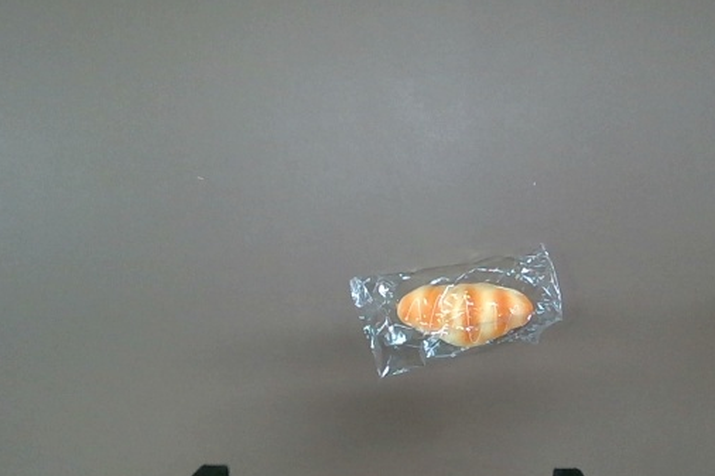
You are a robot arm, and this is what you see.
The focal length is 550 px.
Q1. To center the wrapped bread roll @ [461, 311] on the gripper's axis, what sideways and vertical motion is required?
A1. Go 4.7 centimeters right and 4.7 centimeters down.

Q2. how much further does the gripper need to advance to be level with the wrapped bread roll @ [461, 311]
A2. Still 37.0 centimeters.

